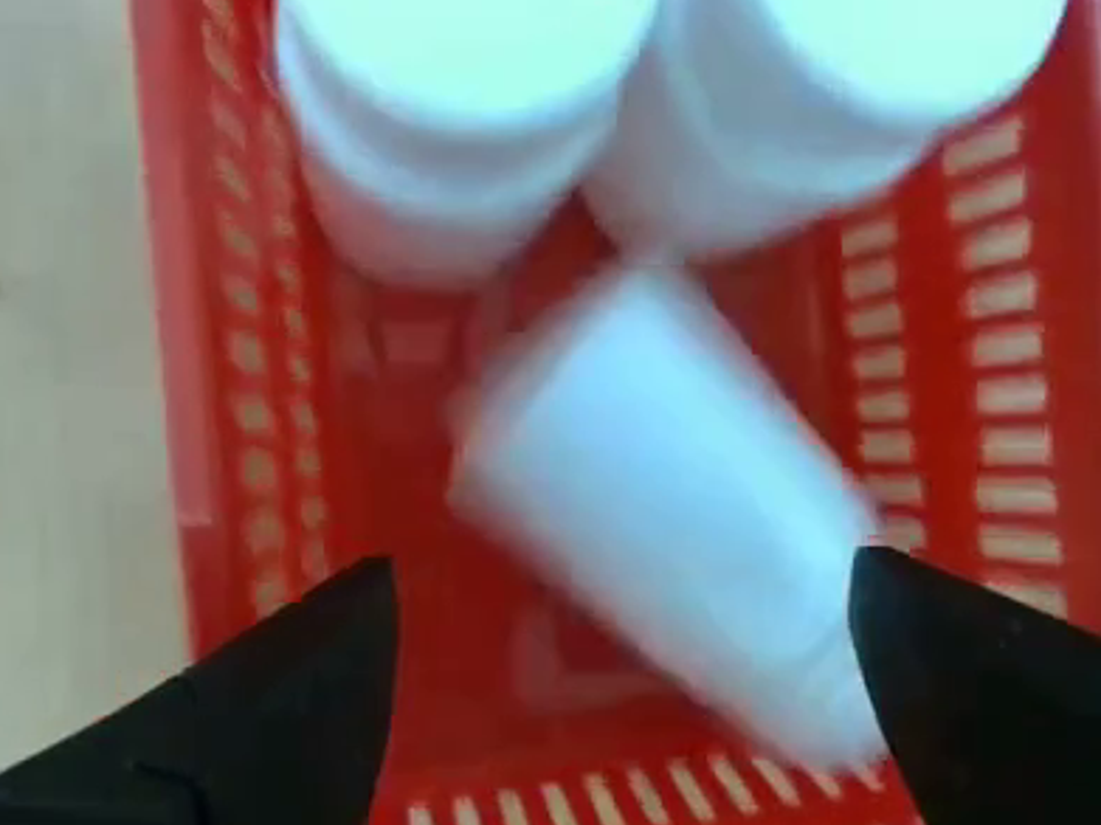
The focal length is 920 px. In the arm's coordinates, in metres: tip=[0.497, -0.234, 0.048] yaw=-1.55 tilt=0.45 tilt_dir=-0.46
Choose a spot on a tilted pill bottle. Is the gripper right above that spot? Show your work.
Tilted pill bottle: at (682, 539)
Spot straight below the gripper: (593, 569)
Error right in the picture ≈ 0.010 m
Error up in the picture ≈ 0.004 m
Picture right, in the arm's axes = (cos(yaw), sin(yaw)) = (cos(-1.55), sin(-1.55)) = (0.021, -1.000)
Picture up, in the arm's axes = (-sin(yaw), cos(yaw)) = (1.000, 0.021)
Move = error right · picture right + error up · picture up = 0.010 · (0.021, -1.000) + 0.004 · (1.000, 0.021) = (0.004, -0.010) m
Goal = tip + move = (0.497, -0.234) + (0.004, -0.010) = (0.501, -0.244) m
Length of the move = √(0.004² + (-0.010)²) = 0.011 m
Lined up (within 0.02 m)? 0.011 < 0.02, so yes
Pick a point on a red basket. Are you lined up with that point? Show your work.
Red basket: at (235, 468)
Spot straight below the gripper: (593, 569)
Error right in the picture ≈ -0.044 m
Error up in the picture ≈ 0.013 m
Picture right, in the arm's axes = (cos(yaw), sin(yaw)) = (cos(-1.55), sin(-1.55)) = (0.021, -1.000)
Picture up, in the arm's axes = (-sin(yaw), cos(yaw)) = (1.000, 0.021)
Move = error right · picture right + error up · picture up = -0.044 · (0.021, -1.000) + 0.013 · (1.000, 0.021) = (0.012, 0.044) m
Goal = tip + move = (0.497, -0.234) + (0.012, 0.044) = (0.509, -0.190) m
Length of the move = √(0.012² + 0.044²) = 0.046 m
Lined up (within 0.02 m)? 0.046 ≥ 0.02, so no
